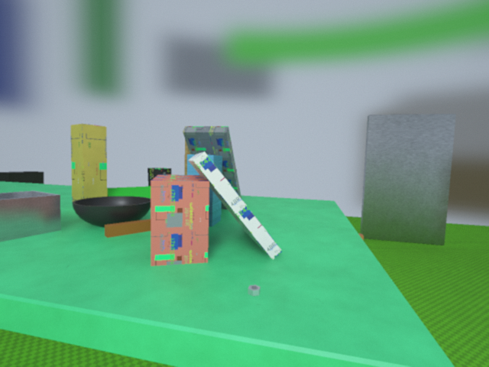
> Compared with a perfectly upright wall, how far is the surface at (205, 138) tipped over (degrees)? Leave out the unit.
43
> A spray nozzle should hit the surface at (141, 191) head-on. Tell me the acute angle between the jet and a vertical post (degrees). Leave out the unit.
23
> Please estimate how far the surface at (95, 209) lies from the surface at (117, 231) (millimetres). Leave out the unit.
48
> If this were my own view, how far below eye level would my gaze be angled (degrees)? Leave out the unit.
4
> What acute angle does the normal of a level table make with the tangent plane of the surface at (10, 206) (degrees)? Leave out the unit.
0
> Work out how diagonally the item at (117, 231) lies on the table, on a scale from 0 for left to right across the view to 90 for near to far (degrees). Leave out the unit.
43
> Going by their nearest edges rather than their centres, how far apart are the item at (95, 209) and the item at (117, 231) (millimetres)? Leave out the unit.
13
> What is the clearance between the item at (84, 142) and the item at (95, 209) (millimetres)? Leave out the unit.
113
